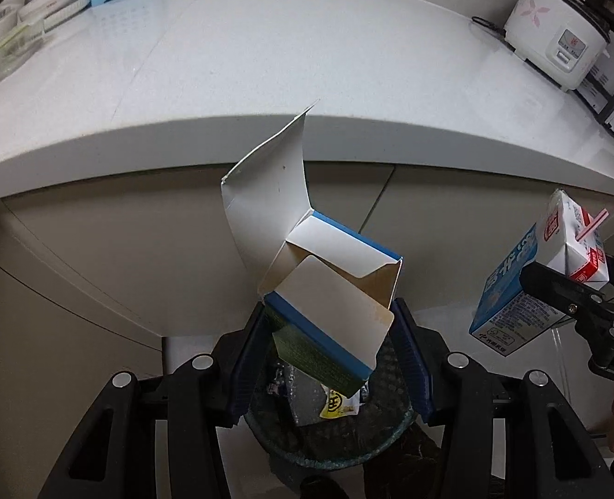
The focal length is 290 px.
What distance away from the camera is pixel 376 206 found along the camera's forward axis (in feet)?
0.904

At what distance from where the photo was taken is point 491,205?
297 millimetres

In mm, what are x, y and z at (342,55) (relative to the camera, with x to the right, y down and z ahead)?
(25, -154, 188)

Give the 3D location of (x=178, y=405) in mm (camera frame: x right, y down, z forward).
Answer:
(-34, 40, 60)

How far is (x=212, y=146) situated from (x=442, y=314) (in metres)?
1.051

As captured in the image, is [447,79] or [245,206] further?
[447,79]

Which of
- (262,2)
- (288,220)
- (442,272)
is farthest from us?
(442,272)

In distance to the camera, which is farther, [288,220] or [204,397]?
[288,220]

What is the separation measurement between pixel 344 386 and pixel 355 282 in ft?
0.134

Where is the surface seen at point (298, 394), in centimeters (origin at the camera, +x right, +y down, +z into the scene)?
(-2.2, 29.5, 53.1)

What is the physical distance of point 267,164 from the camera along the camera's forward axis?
0.087 metres

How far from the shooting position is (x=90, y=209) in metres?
0.206

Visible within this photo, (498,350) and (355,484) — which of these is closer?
(498,350)

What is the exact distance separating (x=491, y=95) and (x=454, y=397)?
285mm

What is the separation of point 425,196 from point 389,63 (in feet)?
0.450

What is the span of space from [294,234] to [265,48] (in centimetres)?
16.7

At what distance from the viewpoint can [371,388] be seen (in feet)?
1.662

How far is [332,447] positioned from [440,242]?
1.211ft

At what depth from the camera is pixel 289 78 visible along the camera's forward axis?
0.161 meters

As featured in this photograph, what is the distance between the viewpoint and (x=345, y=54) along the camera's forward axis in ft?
0.625

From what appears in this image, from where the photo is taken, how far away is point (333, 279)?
0.097 m

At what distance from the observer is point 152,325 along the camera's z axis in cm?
61.5

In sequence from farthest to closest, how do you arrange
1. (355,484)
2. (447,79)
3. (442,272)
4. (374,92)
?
1. (355,484)
2. (442,272)
3. (447,79)
4. (374,92)
